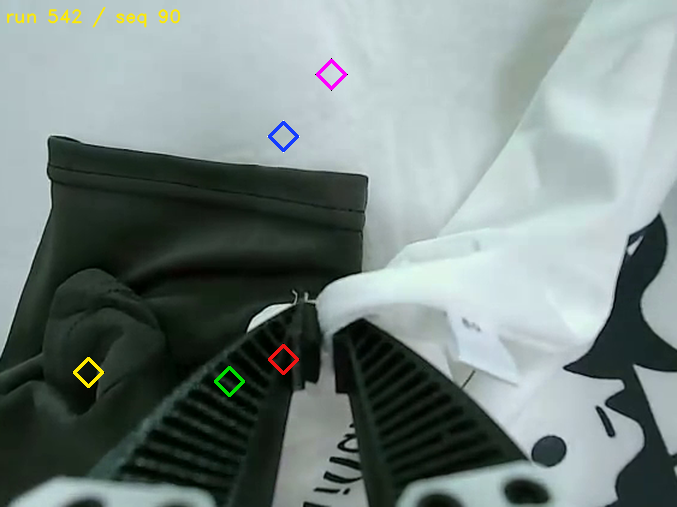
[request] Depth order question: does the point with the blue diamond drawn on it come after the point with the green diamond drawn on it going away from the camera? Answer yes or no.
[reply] yes
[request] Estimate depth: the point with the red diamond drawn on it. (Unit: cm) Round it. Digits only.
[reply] 11
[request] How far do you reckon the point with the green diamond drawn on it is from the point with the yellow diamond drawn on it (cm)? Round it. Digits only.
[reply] 12
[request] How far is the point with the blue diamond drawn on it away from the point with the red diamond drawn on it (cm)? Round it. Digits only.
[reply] 11
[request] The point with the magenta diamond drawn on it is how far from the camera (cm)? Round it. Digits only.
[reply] 19
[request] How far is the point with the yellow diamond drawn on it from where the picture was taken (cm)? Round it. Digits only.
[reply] 21
